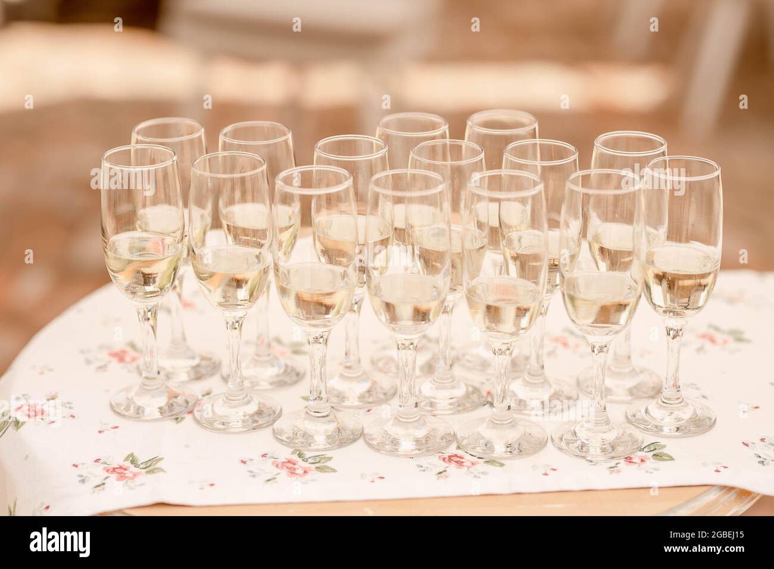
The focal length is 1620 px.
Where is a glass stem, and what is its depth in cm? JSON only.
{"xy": [673, 362], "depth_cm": 110.9}
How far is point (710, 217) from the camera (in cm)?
105.4
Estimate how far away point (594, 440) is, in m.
1.079
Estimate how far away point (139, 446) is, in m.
1.084
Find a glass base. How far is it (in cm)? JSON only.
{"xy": [501, 438], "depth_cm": 108.1}
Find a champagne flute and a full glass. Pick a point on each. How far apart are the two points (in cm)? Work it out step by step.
Champagne flute: at (598, 298), depth ≈ 102.0 cm
Full glass: at (232, 274), depth ≈ 105.5 cm
Difference in the image plane ≈ 23.4 cm
Depth difference = 105.5 - 102.0 = 3.5 cm
Distance = sqrt(difference in the image plane^2 + depth difference^2) = sqrt(23.4^2 + 3.5^2) = 23.7 cm
